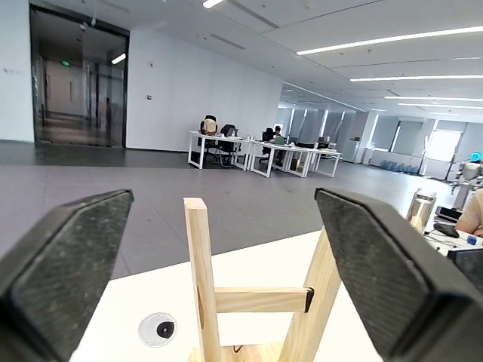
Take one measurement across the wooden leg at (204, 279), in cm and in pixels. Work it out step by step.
True span ≈ 1.4 cm
Edge pixels: (193, 281), (212, 279)
Apparent span = √((212 - 193)² + (281 - 279)²) = 19 px
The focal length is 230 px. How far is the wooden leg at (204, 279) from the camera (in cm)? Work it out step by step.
Depth = focal length · true span / apparent span = 230 · 1.4 / 19 = 16.9 cm
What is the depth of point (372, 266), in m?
0.062
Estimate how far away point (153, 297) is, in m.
0.389
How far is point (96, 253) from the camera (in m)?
0.069
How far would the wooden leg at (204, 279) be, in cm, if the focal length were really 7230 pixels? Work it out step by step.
Depth = focal length · true span / apparent span = 7230 · 1.4 / 19 = 532.7 cm
